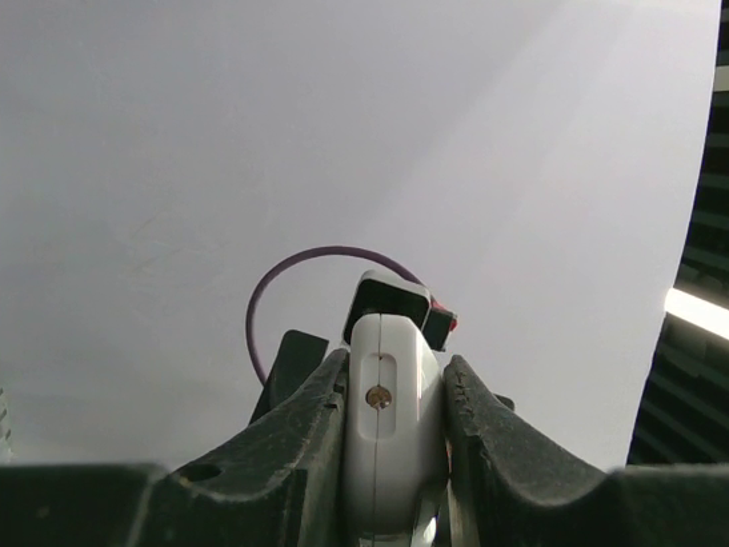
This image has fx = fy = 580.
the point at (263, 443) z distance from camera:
0.086 meters
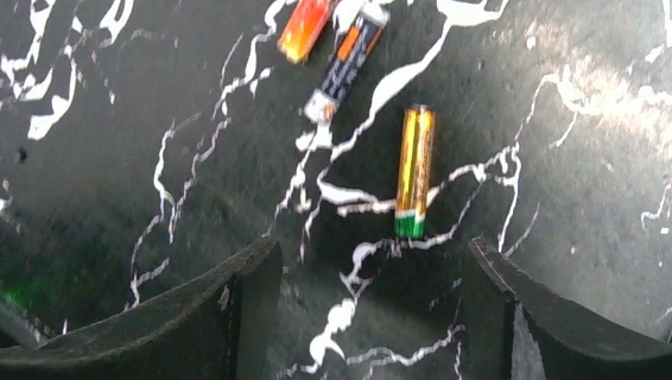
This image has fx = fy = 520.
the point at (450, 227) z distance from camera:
0.176 meters
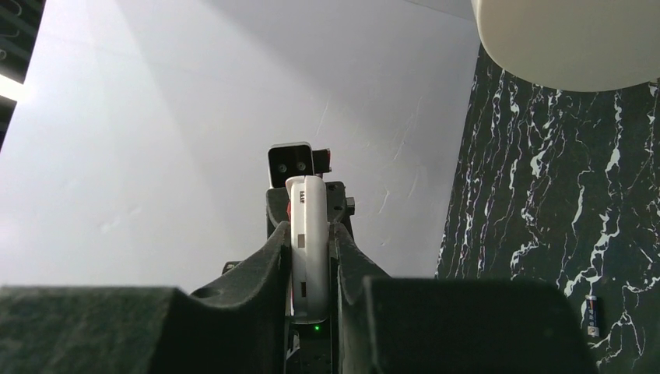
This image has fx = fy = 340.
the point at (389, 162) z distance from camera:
0.773 meters
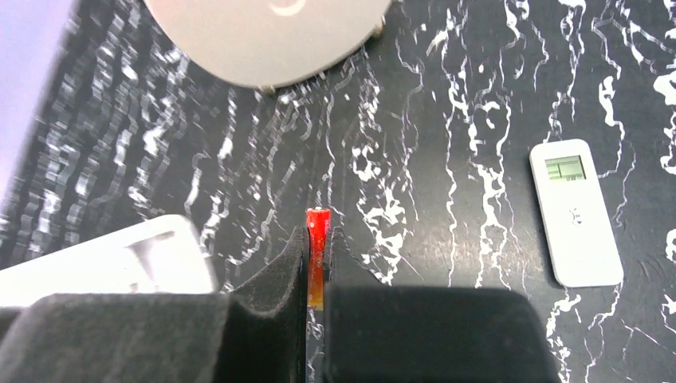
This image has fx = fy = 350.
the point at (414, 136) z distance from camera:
0.386 meters
